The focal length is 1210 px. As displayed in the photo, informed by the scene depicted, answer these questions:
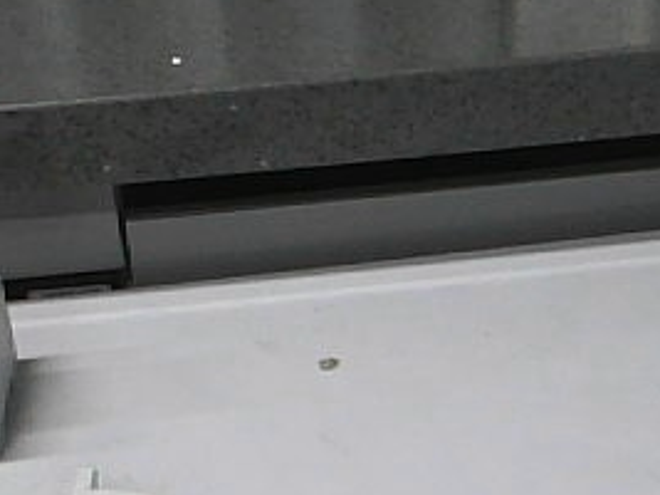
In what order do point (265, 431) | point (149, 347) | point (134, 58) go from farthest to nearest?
point (134, 58)
point (149, 347)
point (265, 431)

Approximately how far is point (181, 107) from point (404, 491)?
201 mm

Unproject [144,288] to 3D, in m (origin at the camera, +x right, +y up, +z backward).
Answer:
(-0.088, -0.019, -0.574)

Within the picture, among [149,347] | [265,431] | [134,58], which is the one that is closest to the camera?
[265,431]

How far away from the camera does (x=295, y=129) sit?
540 mm

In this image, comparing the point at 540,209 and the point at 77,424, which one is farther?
the point at 540,209

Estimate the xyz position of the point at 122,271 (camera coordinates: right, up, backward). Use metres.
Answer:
(-0.098, -0.011, -0.574)

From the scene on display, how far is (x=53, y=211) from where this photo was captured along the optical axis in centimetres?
55.4

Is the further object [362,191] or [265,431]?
[362,191]

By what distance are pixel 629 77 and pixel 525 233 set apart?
91mm

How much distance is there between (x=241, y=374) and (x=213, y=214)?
10.2 centimetres

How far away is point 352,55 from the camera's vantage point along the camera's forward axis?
56.3 centimetres

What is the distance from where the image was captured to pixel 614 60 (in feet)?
1.786

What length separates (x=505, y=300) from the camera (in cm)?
54.5

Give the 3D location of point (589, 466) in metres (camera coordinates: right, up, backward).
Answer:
(0.092, -0.078, -0.430)

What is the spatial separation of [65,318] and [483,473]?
0.219 meters

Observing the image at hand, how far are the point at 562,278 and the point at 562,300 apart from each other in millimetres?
22

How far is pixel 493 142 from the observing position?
1.816 ft

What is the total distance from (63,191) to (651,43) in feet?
0.885

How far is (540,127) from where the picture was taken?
553 millimetres

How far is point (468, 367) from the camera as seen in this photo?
0.495 metres

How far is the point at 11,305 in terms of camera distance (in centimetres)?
56.4
